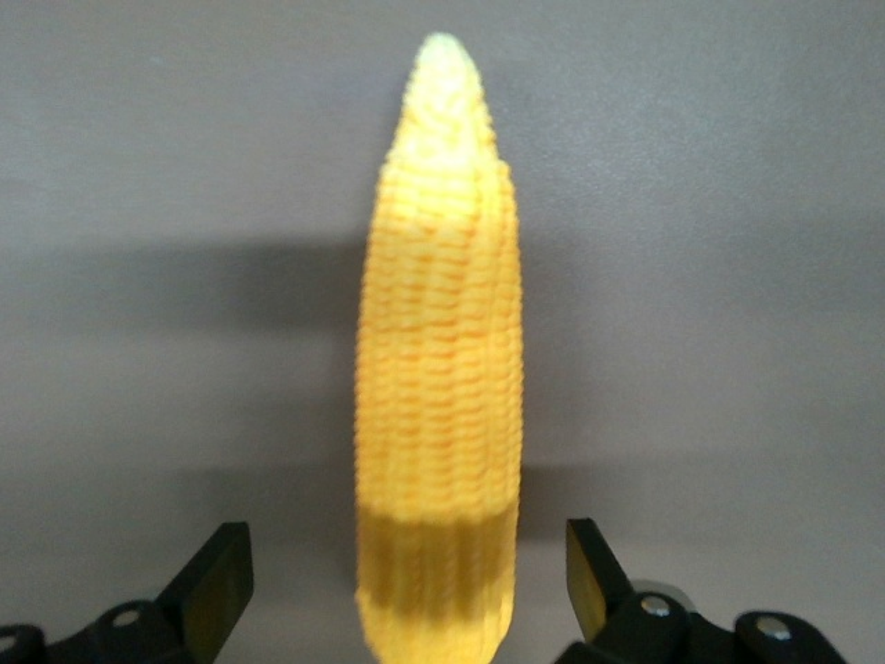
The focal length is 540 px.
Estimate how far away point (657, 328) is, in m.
0.167
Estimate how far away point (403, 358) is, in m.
0.140
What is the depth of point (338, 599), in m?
0.192
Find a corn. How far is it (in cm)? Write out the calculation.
Pixel: (440, 307)
Opposite edges: (358, 349), (522, 349)
Size in the image = 522 - 358 = 164 px
Actual size ≈ 4.5 cm
Distance from the camera = focal length * actual size / size in the image = 540 * 4.5 / 164 = 14.8 cm
